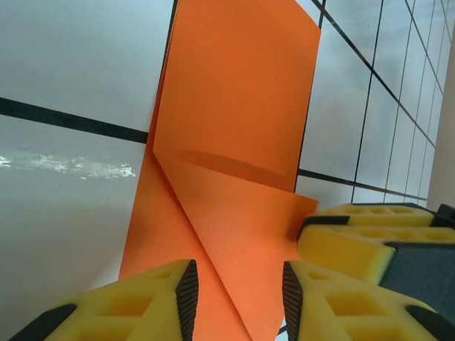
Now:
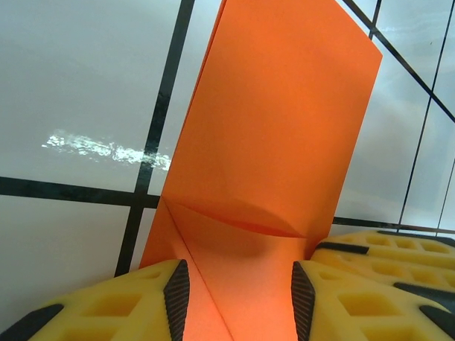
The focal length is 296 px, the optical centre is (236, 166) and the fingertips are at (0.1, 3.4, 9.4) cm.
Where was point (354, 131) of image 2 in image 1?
[305, 97]
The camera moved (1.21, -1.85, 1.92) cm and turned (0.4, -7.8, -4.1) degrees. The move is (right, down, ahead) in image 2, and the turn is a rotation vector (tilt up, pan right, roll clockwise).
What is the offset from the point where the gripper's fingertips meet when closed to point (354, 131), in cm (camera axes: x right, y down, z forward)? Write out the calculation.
In image 1: (305, 97)
Lens distortion: small
Corrected for the turn = (305, 97) rotated by (-0.4, 7.8, 4.1) degrees = (354, 103)
Disparity in y = 103 - 131 = -28 px
Pixels from centre = 103 - 166 = -63 px
Depth = (focal length × move down - pixels from centre × move ahead) / disparity = (296 × (-1.85) - (-63) × 1.92) / (-28) = (-547.6 - (-120.96)) / (-28) = -426.64 / (-28) = 15.2 cm
Right of the camera = (x - centre x) × depth / focal length = (354 - 236) × 15.2 / 296 = 6.1 cm
Down from the camera = (y - centre y) × depth / focal length = (131 - 166) × 15.2 / 296 = -1.8 cm
Offset = (right, down, depth) - fingertips = (6.1, -1.8, 15.2) - (0.1, 3.4, 9.4) = (6.0, -5.2, 5.8) cm
Between the fingers? no
